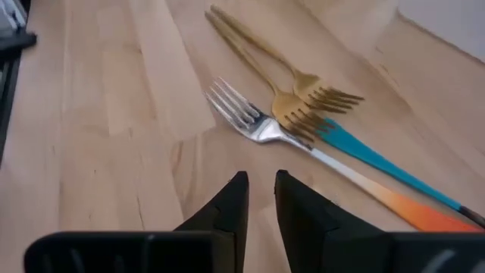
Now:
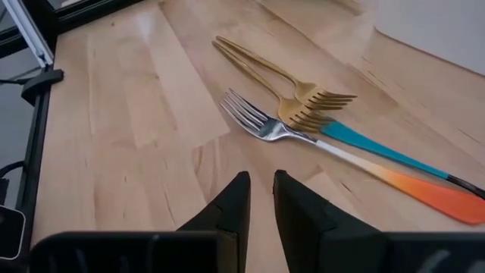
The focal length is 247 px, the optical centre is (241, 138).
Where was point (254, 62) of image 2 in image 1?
[251, 42]
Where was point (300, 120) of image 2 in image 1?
[297, 120]
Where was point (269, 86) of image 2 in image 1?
[265, 74]
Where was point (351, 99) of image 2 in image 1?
[358, 102]
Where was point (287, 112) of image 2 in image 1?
[283, 109]
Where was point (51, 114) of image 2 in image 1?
[20, 85]
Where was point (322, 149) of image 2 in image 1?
[317, 159]
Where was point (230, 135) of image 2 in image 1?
[215, 131]
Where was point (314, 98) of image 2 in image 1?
[315, 93]
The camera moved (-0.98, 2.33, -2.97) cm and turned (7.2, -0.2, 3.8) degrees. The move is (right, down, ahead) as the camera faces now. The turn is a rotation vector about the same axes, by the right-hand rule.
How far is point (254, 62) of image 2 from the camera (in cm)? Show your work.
Same point in image 1: (251, 42)
Lens distortion: small
Without the rotation = (251, 42) rotated by (-7.2, 0.2, -3.8) degrees = (246, 76)
Parallax in y = 76 - 62 = 14 px
Pixels from centre = 76 - 138 = -62 px
Depth = (focal length × move down - pixels from centre × move ahead) / parallax = (247 × 2.33 - (-62) × (-2.97)) / 14 = (575.51 - 184.14) / 14 = 391.37 / 14 = 28.0 cm
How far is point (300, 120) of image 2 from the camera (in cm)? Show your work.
Same point in image 1: (297, 120)
Lens distortion: small
Without the rotation = (297, 120) rotated by (-7.2, 0.2, -3.8) degrees = (297, 147)
Parallax in y = 147 - 120 = 27 px
Pixels from centre = 147 - 138 = 9 px
Depth = (focal length × move down - pixels from centre × move ahead) / parallax = (247 × 2.33 - 9 × (-2.97)) / 27 = (575.51 - (-26.73)) / 27 = 602.24 / 27 = 22.3 cm
